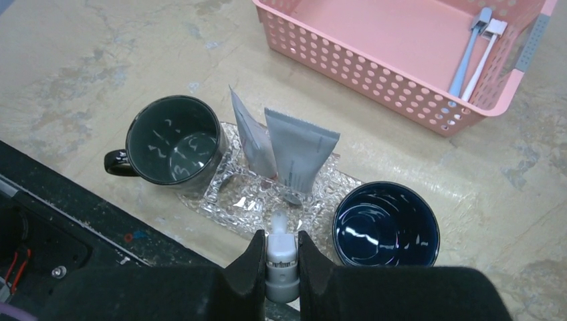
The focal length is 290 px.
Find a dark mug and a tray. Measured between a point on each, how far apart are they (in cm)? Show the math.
Dark mug: pixel (172, 154), depth ≈ 34.7 cm
Tray: pixel (384, 45), depth ≈ 39.6 cm
Difference across the image ≈ 31.1 cm
Depth difference = 39.6 − 34.7 = 4.9 cm
Straight-line distance = √(difference across the image² + depth difference²) = √(31.1² + 4.9²) = 31.5 cm
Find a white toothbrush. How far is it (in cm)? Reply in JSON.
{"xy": [495, 30], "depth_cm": 37.8}
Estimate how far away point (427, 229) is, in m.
0.251
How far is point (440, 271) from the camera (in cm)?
3.4
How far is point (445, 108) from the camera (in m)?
0.303
